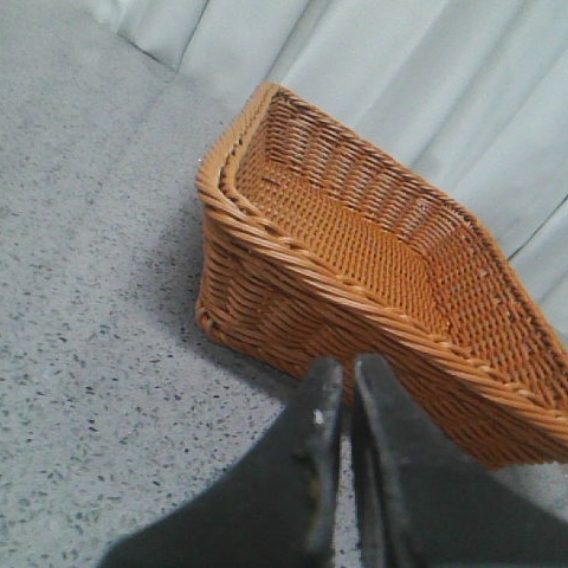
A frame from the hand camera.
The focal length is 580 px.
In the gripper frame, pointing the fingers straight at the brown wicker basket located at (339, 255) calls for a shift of 0.1 cm left and 7.2 cm down.
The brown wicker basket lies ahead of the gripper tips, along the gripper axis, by 30.0 cm.
